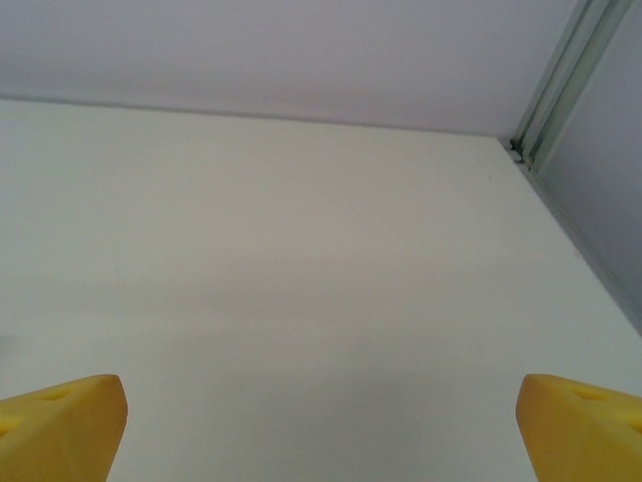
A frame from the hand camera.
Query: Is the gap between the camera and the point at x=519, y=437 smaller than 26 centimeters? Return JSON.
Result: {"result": true}
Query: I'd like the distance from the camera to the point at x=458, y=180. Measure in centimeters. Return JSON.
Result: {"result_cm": 38.3}
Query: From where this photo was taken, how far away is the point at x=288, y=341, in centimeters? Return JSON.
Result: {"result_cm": 23.7}
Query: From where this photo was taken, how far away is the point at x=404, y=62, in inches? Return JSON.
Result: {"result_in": 17.8}
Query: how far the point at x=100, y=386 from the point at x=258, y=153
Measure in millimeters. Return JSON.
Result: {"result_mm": 326}
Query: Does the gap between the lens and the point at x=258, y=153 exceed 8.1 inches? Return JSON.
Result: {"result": true}
